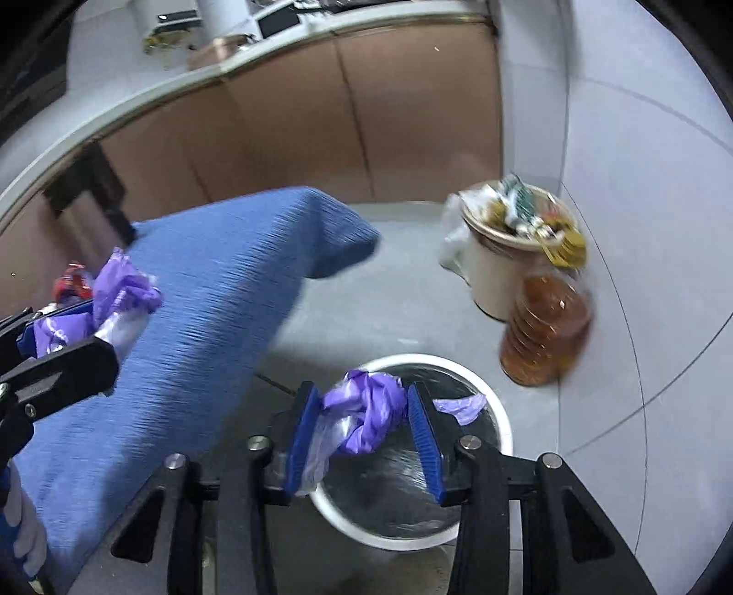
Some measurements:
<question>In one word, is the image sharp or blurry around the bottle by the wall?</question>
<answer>Blurry</answer>
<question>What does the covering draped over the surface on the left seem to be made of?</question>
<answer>It seems to be made of soft, textured fabric.</answer>
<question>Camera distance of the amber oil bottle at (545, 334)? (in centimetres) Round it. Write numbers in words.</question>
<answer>Forty-two centimetres.</answer>
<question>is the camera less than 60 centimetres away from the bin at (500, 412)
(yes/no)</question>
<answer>Yes.</answer>
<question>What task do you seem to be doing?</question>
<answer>Throwing away a wrapper</answer>
